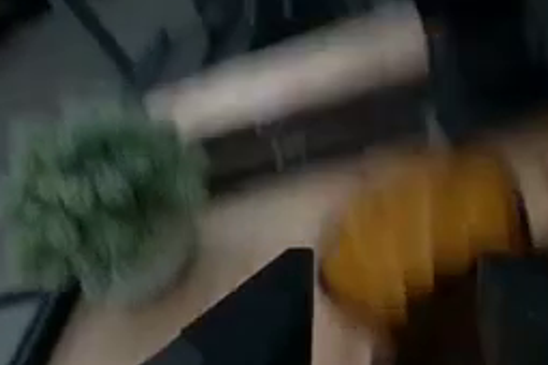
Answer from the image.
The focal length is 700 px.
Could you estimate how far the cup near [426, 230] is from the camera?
279 millimetres
